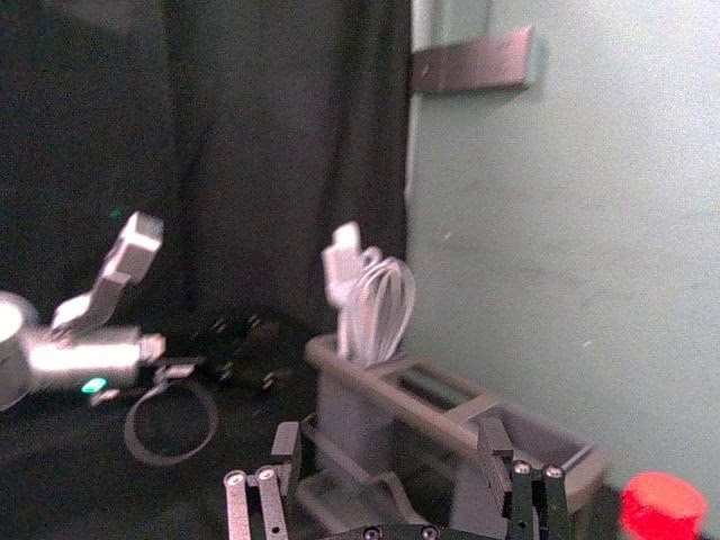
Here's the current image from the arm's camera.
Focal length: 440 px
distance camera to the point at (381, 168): 0.937 m.
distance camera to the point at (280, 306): 0.915 m.
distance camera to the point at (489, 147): 0.838 m.
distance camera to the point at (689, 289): 0.640 m.
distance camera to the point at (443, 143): 0.914 m.
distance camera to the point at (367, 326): 0.362 m.
